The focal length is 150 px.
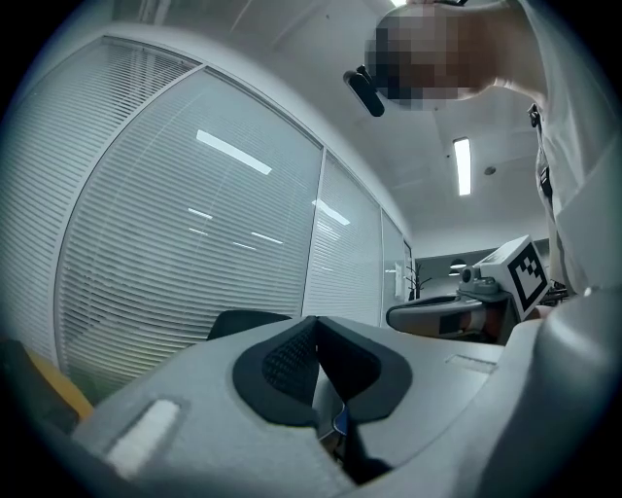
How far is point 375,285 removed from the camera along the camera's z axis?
4.612ft

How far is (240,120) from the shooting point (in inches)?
24.03

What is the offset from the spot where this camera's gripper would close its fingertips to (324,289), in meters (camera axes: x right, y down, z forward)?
(0.069, 0.202, 0.776)

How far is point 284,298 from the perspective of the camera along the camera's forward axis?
696 millimetres

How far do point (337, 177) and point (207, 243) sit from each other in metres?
1.100

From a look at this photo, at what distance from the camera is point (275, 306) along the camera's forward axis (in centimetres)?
65.6

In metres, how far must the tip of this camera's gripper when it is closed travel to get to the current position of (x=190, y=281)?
0.550

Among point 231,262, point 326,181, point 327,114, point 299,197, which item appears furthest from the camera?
point 327,114

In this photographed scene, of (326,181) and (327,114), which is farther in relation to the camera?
(327,114)

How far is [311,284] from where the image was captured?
82.0 centimetres

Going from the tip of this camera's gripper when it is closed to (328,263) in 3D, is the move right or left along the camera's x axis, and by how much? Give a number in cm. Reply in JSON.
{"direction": "right", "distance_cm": 9.7}

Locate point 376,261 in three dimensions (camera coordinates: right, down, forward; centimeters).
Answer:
(69.0, 13.9, 148.3)

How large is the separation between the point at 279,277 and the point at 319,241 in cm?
35.1

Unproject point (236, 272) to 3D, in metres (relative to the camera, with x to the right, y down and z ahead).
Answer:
(-0.307, 0.101, 0.557)

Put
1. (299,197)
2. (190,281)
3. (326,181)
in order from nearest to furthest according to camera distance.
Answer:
(190,281) < (299,197) < (326,181)

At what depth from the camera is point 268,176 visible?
0.718 m

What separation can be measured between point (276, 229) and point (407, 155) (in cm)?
258.9

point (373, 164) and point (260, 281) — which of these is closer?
point (260, 281)

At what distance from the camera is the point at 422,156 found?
186.7 cm

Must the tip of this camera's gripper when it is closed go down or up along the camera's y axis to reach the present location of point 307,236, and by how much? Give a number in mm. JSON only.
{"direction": "up", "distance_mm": 120}

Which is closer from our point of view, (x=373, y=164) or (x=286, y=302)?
(x=286, y=302)

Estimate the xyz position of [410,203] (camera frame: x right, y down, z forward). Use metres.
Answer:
(2.135, -0.961, 2.753)

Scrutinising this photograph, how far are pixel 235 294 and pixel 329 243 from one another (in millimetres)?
653

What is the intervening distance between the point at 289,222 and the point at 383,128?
7.245 feet

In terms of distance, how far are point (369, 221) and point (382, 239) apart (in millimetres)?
358

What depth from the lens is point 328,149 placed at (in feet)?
3.679

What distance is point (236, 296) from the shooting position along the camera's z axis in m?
0.544
